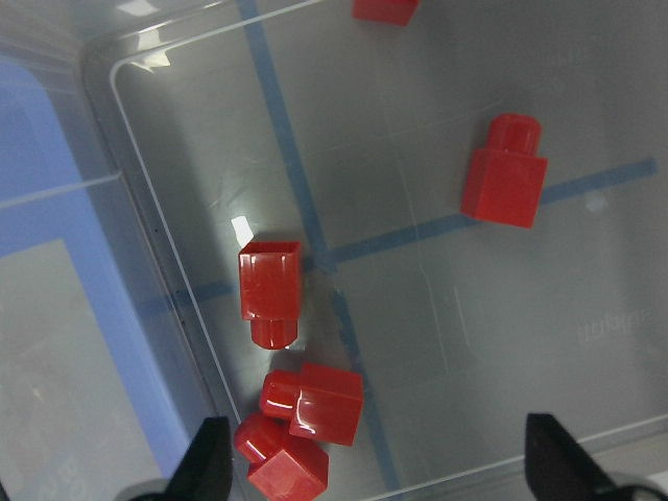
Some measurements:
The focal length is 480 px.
The real-world distance between the spot at column 503, row 251 and the spot at column 565, row 277 is approximately 4.2 cm.
The camera sees the spot at column 413, row 475 at a depth of 31.9 cm.
From the viewpoint of this photo, the blocks at column 270, row 287 is 25.2 cm away.
Going straight from the spot at column 403, row 449 to the blocks at column 270, row 287 covers 14.8 cm.
The distance separating the spot at column 326, row 452 and the spot at column 321, row 346 is roughly 7.3 cm.
Depth comparison of the spot at column 66, row 349 and the spot at column 321, row 346: the farther is the spot at column 321, row 346.
The z-distance from the camera to the spot at column 503, row 251 is 28.8 cm.
